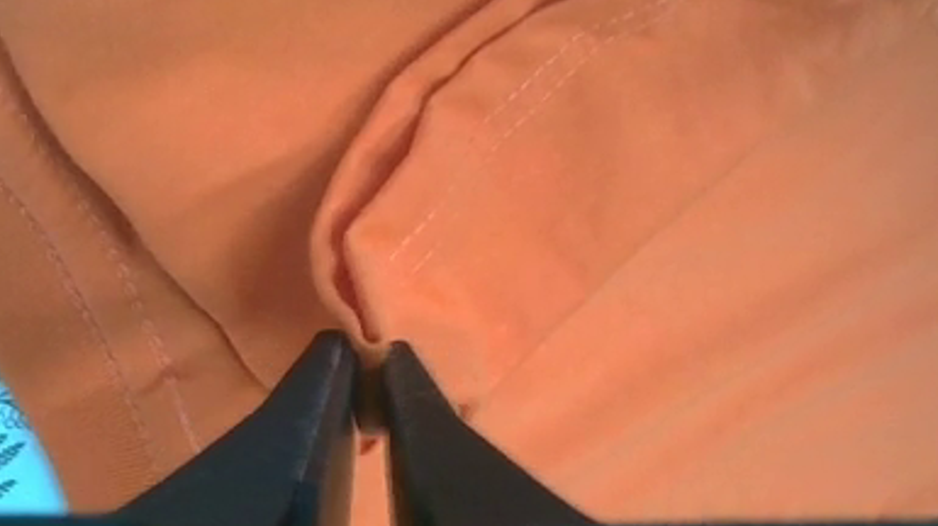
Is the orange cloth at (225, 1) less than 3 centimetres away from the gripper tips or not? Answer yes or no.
No.
